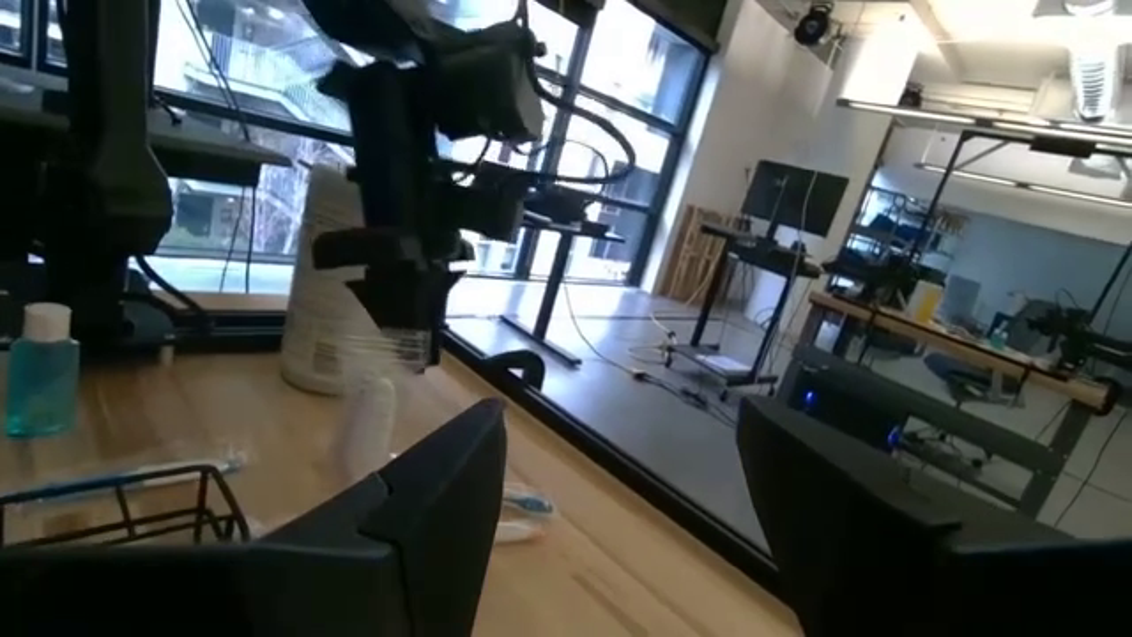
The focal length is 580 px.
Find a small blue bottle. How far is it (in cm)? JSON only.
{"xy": [41, 409], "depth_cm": 38.6}
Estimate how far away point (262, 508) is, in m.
0.38
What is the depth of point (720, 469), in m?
2.58
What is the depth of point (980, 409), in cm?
266.5
